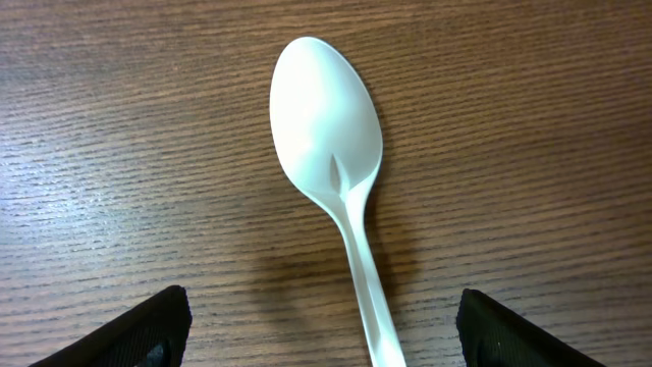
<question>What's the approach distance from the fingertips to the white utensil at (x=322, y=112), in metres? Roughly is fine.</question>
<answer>0.04</answer>
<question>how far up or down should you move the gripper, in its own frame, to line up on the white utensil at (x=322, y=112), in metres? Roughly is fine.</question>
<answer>0.05 up</answer>
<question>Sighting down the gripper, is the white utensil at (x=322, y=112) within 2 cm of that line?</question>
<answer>no</answer>
